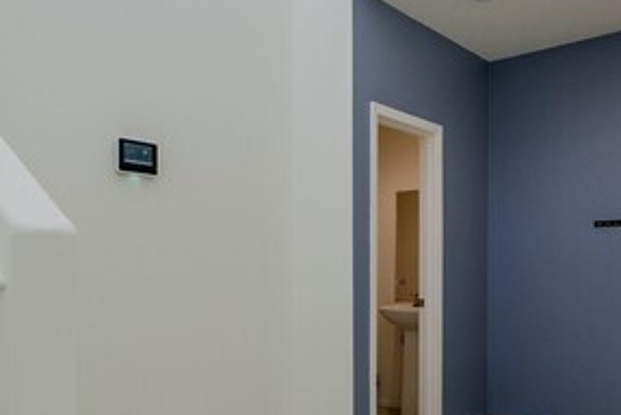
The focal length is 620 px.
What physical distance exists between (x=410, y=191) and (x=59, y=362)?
4.50 meters

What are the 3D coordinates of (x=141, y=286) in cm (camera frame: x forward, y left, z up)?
(287, 81, -38)

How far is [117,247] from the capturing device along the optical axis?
2784 millimetres

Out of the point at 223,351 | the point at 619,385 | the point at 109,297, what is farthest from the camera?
the point at 619,385

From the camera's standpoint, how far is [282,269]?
3691 millimetres

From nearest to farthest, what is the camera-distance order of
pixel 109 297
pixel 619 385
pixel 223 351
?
pixel 109 297
pixel 223 351
pixel 619 385

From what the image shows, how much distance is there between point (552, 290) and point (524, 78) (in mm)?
1577

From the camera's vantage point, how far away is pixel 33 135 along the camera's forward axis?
252cm

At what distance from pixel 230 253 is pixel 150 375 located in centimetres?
81

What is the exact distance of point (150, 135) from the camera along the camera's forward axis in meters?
2.98

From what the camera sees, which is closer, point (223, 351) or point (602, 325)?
point (223, 351)

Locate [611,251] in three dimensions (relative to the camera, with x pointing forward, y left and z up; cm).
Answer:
(442, -199, -32)

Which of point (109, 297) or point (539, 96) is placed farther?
point (539, 96)

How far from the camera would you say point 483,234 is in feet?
16.1

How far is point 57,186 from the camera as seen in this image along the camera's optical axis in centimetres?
258

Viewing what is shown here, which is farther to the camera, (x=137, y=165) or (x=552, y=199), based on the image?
(x=552, y=199)

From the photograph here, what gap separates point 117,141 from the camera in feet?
9.25

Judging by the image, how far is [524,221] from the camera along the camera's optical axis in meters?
4.80

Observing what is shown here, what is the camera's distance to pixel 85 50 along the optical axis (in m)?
2.75

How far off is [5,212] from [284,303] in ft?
8.12

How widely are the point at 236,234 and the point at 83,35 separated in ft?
4.17

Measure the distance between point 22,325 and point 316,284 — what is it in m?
2.46

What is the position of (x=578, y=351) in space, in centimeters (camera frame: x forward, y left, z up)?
(446, -183, -102)
